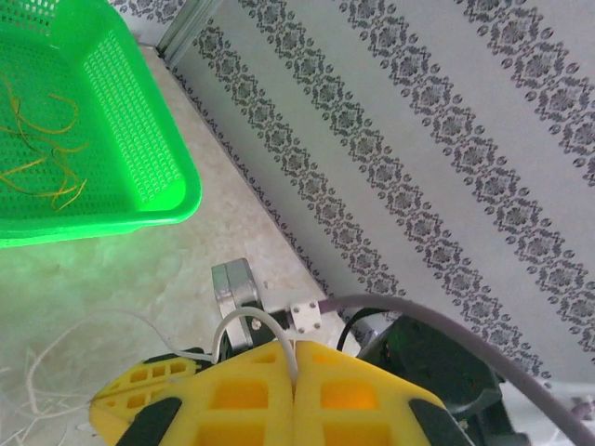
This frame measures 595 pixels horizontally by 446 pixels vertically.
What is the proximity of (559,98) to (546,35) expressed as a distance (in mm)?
89

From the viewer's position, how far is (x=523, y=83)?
528mm

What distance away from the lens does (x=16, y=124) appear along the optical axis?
412 millimetres

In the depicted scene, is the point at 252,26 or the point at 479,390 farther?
the point at 252,26

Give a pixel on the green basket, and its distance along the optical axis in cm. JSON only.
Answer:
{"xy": [139, 139], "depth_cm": 47.8}

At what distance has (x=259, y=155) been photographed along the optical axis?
29.89 inches

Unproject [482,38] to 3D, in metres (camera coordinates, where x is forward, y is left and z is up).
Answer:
(0.535, -0.282, 0.277)

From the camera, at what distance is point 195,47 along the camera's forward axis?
0.76m

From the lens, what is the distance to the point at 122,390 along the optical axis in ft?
0.71

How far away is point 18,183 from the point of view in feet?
1.25

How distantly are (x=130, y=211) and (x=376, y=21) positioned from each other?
48.3 cm

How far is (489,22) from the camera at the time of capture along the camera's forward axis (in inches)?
20.70

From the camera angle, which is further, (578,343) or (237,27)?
(237,27)

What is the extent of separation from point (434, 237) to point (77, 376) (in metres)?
0.56

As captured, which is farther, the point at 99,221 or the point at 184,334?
the point at 184,334

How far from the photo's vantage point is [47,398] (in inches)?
12.30

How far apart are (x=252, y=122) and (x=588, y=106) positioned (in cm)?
55.2

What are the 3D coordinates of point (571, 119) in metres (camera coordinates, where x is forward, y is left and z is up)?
(0.515, -0.399, 0.152)
